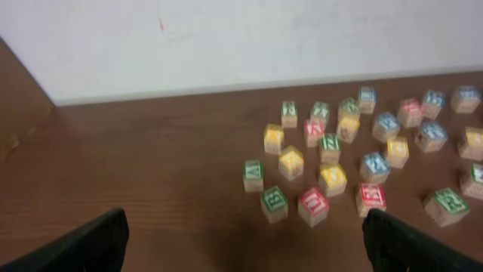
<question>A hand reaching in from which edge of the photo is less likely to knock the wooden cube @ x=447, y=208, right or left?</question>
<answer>left</answer>
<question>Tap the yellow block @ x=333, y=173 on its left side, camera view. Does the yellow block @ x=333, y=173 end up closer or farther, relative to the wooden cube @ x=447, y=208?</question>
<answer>closer</answer>
